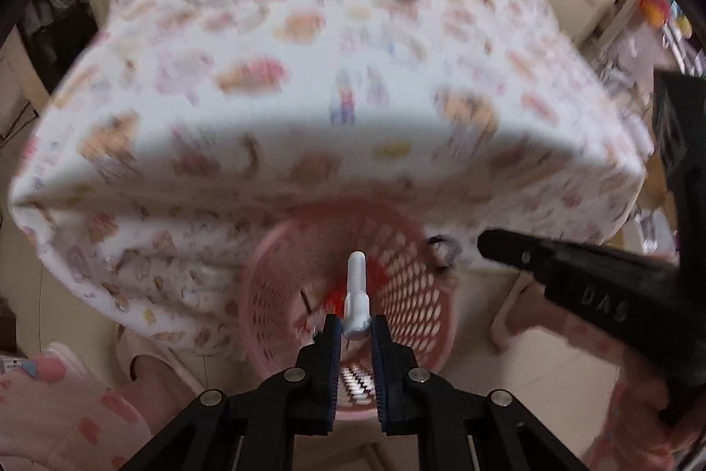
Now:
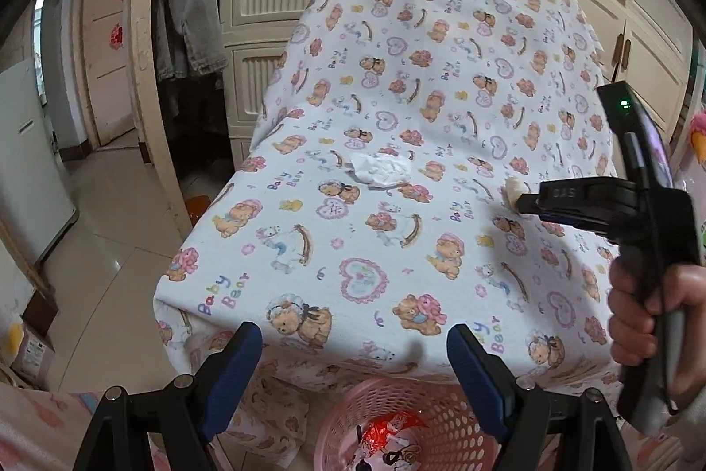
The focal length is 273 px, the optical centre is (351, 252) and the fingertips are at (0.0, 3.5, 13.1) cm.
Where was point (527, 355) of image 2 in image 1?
[431, 107]
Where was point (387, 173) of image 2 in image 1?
out of view
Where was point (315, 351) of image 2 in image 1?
[132, 168]
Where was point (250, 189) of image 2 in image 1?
[92, 59]
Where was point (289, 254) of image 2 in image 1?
[114, 88]
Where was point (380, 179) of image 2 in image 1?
out of view
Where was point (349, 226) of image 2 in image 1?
[181, 40]
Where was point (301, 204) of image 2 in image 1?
[137, 46]
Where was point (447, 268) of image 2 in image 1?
[299, 38]
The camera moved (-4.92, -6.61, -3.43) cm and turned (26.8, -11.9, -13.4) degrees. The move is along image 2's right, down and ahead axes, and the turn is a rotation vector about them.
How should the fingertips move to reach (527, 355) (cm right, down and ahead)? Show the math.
Same point in image 1: (431, 107)
Lens distortion: too large to triangulate
Depth ≈ 14.3 cm
Right of the camera ≈ 11.6 cm
Down from the camera ≈ 6.8 cm
Offset = (right, down, depth) - fingertips = (11.6, 6.8, 14.3) - (0.0, 3.5, 13.1) = (11.6, 3.3, 1.2) cm
Between the fingers? no
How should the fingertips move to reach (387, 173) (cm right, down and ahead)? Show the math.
Same point in image 1: out of view, so can't triangulate
Depth ≈ 24.1 cm
Right of the camera ≈ 3.3 cm
Down from the camera ≈ -7.2 cm
Offset = (right, down, depth) - fingertips = (3.3, -7.2, 24.1) - (0.0, 3.5, 13.1) = (3.3, -10.7, 11.0) cm
Between the fingers? no
